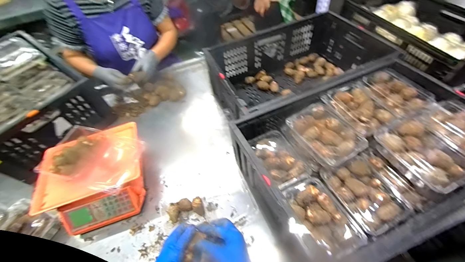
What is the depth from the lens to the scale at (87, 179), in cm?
65.6
